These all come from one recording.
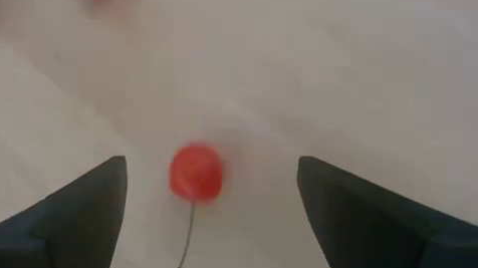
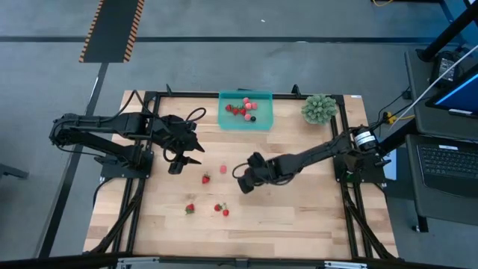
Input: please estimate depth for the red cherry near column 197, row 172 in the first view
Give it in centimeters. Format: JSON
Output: {"answer_cm": 13.8}
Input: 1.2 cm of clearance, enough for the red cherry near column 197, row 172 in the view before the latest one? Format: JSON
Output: {"answer": false}
